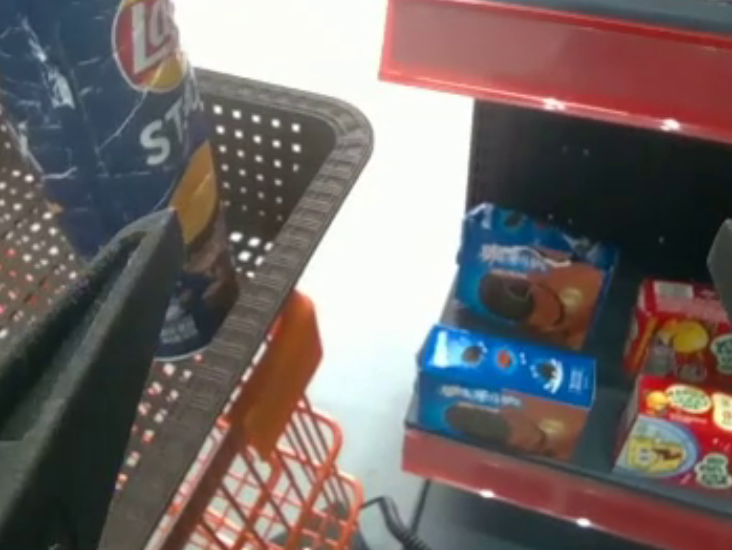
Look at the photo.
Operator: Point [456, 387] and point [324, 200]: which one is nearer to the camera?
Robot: point [324, 200]
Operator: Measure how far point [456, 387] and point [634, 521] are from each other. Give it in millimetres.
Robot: 178
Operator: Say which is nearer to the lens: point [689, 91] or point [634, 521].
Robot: point [689, 91]
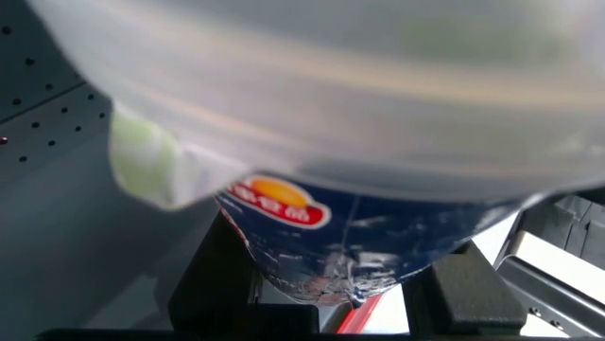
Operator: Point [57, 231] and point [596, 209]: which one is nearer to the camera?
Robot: point [57, 231]
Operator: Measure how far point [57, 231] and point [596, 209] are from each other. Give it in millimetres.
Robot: 595
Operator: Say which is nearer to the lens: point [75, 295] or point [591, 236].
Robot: point [75, 295]
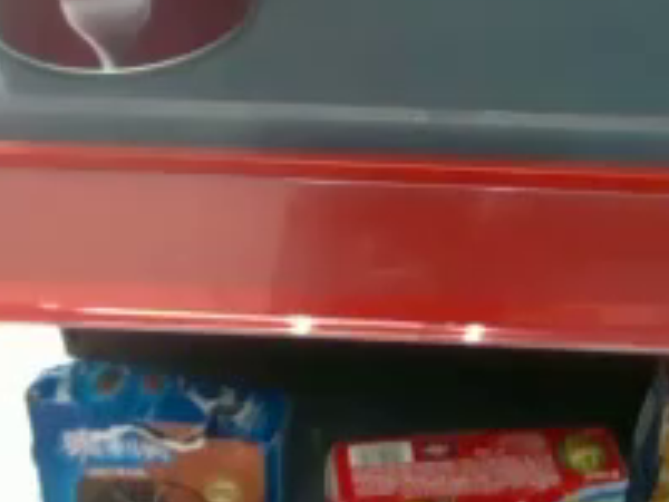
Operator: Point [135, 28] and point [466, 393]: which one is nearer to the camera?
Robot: point [135, 28]
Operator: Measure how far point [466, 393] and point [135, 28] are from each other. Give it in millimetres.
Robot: 400
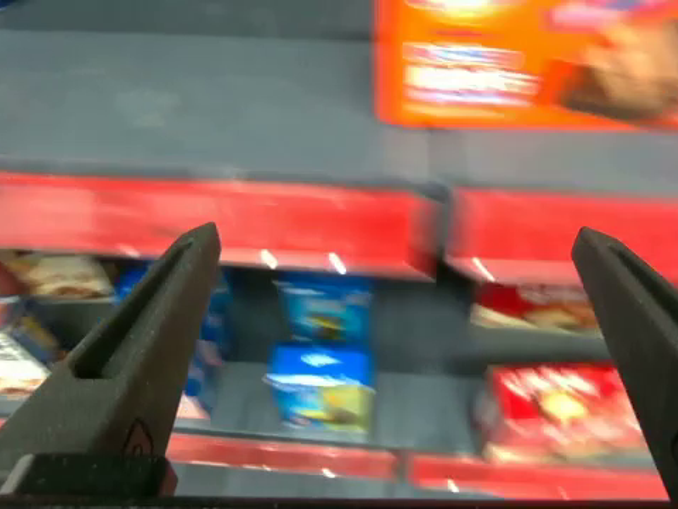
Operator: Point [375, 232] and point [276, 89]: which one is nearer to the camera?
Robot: point [375, 232]
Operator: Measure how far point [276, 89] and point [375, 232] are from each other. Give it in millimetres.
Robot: 114
